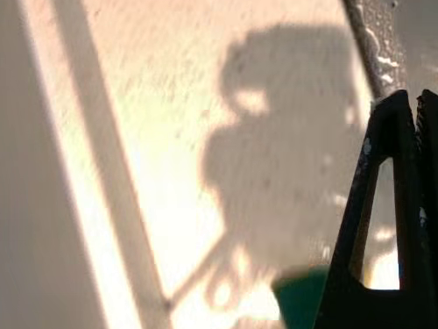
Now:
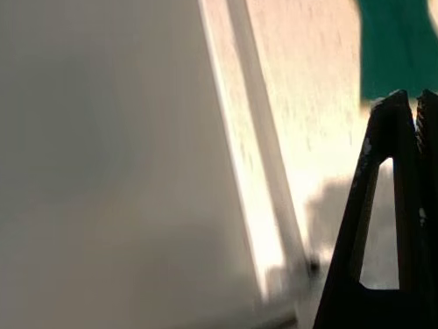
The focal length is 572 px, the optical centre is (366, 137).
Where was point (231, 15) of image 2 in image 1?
out of view
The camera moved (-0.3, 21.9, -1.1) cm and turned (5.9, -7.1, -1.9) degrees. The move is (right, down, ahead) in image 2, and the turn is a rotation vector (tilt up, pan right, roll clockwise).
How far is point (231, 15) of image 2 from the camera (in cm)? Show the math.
In image 1: out of view, so can't triangulate
Estimated depth ≈ 32.2 cm
